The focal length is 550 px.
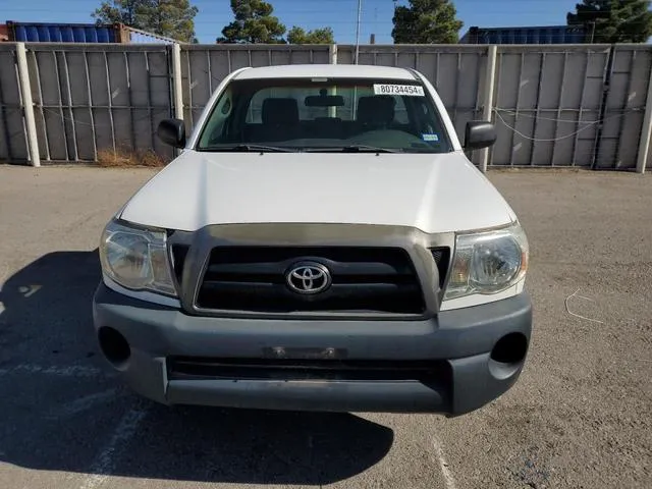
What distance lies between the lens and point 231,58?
1129 cm

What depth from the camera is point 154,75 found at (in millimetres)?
11367

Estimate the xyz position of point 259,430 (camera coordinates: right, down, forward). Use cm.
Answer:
(-34, 94, 278)

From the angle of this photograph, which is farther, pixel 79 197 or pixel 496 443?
pixel 79 197

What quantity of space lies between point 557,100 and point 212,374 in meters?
11.1

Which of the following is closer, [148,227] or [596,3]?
[148,227]

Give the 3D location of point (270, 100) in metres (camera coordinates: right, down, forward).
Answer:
(-0.39, -1.01, 3.84)

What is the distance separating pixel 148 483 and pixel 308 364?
0.93 metres

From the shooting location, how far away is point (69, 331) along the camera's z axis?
3850 millimetres

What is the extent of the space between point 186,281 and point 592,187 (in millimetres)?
9473

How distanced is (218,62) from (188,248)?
9980mm

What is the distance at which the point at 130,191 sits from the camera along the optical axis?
9180 mm

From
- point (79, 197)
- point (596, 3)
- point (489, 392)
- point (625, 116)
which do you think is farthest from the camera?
point (596, 3)

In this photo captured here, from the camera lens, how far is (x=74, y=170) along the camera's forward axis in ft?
37.6

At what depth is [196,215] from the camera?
2.33 metres

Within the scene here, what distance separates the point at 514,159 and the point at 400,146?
9.12 metres

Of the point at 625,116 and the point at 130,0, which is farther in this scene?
the point at 130,0

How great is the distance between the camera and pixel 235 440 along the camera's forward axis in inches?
106

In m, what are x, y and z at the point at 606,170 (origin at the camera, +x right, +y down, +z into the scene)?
(5.98, -1.57, 11.69)

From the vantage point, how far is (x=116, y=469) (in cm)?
249

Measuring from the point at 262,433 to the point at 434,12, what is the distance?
155 ft

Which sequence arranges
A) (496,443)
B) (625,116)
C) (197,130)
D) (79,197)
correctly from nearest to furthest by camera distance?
(496,443)
(197,130)
(79,197)
(625,116)

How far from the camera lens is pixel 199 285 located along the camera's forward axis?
2184mm
